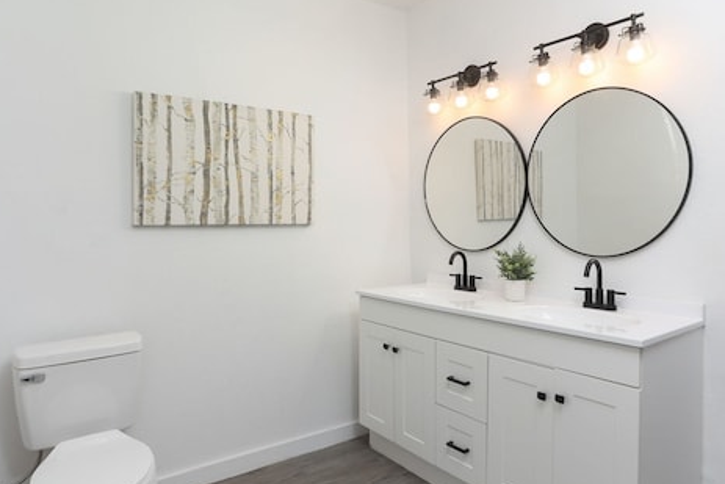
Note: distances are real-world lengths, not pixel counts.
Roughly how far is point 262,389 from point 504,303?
1.33 m

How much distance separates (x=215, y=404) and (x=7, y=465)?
818mm

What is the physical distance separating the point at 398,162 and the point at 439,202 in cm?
40

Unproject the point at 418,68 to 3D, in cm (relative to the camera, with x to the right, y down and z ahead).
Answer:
(36, -111, 309)

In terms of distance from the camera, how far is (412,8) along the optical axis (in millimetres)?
3106

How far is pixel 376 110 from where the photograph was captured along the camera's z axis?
3.05 meters

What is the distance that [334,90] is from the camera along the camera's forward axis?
2.87 m

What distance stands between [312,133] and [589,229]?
1.53 metres

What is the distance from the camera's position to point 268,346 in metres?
2.67

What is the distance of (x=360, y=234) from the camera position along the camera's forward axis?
3.00m

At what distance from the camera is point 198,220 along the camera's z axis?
7.91 ft

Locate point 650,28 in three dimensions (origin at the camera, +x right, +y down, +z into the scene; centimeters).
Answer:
(118, -87, 195)

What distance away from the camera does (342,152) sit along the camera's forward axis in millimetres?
2905

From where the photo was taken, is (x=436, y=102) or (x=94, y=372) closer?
(x=94, y=372)

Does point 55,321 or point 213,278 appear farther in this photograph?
point 213,278

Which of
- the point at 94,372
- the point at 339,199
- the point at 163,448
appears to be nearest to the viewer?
the point at 94,372

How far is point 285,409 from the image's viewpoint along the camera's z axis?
2732 millimetres

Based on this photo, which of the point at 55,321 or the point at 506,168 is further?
the point at 506,168

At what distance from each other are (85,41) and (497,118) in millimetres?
1971

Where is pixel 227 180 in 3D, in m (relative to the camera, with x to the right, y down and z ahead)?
(-0.66, -0.31, 2.48)

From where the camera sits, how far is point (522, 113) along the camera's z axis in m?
2.48

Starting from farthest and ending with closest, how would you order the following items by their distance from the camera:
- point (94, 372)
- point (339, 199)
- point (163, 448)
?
point (339, 199), point (163, 448), point (94, 372)

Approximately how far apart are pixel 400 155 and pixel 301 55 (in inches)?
34.0
